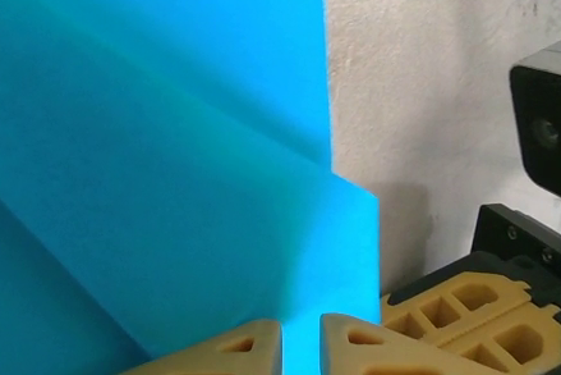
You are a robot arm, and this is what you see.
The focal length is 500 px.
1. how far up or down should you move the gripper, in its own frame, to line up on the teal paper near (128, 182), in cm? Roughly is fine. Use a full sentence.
Relative to where the jaws point in the wrist view, the teal paper near (128, 182) is 4 centimetres up.
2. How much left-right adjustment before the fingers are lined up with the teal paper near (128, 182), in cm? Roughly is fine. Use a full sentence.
Lining my fingers up with the teal paper near (128, 182) takes a sideways move of 2 centimetres to the left.
